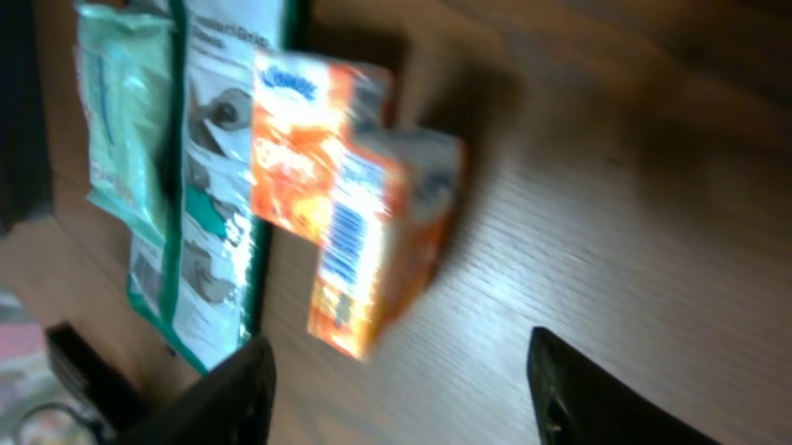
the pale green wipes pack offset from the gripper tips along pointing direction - 6 in
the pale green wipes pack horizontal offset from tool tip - left: 5 in
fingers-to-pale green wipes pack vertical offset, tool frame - up: 3 in
